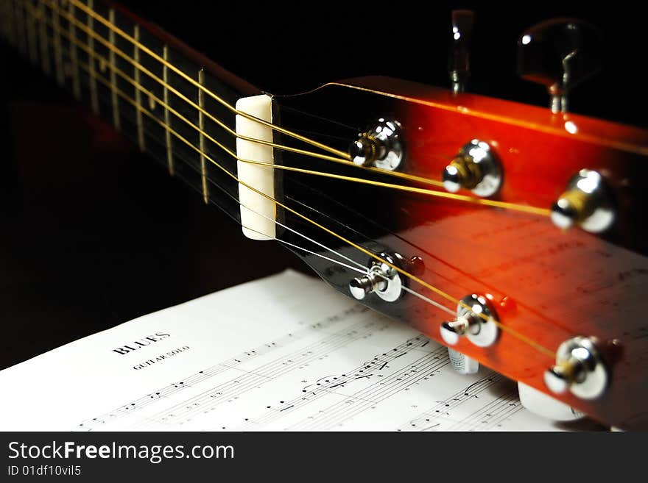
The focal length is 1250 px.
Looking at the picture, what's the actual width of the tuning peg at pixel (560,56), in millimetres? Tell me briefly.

Somewhere near 22 mm.

